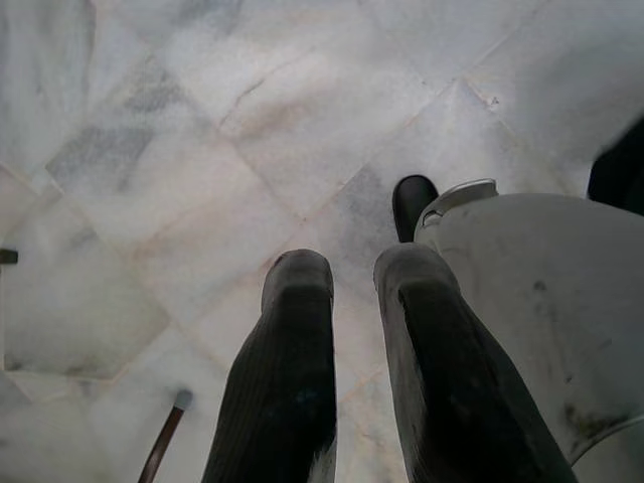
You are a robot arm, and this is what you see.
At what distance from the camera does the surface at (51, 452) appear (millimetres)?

759 millimetres, roughly.

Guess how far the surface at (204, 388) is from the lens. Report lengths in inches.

26.6 inches or so.

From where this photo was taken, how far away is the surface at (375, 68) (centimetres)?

58.4 centimetres, roughly.

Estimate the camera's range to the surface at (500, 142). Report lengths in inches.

About 22.8 inches from the camera.

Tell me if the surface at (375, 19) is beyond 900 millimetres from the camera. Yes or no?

no

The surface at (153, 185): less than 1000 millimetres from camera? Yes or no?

yes

